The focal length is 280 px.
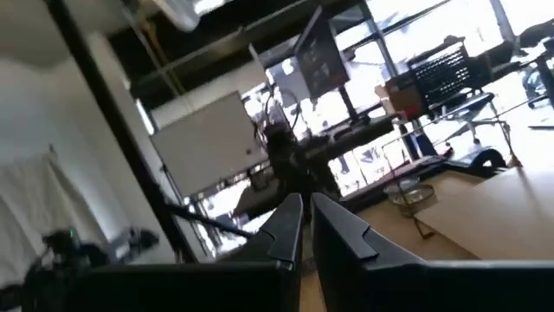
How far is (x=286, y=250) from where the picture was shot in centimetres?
6.3

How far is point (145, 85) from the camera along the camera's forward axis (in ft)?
10.516

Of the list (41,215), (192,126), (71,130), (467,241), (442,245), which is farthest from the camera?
(192,126)

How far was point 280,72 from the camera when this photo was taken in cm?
318.6

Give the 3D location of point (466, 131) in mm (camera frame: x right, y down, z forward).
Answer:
(2087, -287, 3168)

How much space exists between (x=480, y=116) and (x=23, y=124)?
4.331m

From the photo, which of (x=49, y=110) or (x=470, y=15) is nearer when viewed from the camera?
(x=49, y=110)

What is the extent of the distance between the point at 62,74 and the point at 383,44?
3367 mm

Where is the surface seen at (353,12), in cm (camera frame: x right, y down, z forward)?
(82.2, -166.0, 322.6)

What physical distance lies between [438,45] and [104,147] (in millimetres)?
3029

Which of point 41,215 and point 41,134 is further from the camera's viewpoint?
point 41,134

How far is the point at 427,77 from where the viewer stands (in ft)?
6.955

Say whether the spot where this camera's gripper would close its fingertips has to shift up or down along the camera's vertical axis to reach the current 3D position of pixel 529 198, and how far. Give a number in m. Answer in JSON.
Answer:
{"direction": "down", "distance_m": 0.038}

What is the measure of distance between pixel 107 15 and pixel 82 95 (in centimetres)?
82.9

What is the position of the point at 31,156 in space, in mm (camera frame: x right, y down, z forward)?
(-1757, -1, 1948)

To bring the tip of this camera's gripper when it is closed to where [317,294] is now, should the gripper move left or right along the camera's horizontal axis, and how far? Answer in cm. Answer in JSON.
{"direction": "right", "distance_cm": 4.8}

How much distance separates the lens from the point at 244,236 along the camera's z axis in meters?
0.739

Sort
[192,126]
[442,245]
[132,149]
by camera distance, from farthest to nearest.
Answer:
[192,126]
[132,149]
[442,245]

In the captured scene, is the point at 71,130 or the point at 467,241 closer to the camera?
the point at 467,241

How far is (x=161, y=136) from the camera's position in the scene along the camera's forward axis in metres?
3.064

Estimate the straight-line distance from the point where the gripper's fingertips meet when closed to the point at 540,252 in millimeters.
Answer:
326

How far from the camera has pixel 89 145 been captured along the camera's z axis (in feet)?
8.383

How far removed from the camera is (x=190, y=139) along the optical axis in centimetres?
305.8

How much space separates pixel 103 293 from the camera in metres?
0.035

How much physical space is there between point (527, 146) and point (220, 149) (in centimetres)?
294.1

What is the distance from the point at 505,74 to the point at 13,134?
3.667 m

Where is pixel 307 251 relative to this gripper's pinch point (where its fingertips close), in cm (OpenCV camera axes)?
(4.4, 18.4, 48.8)
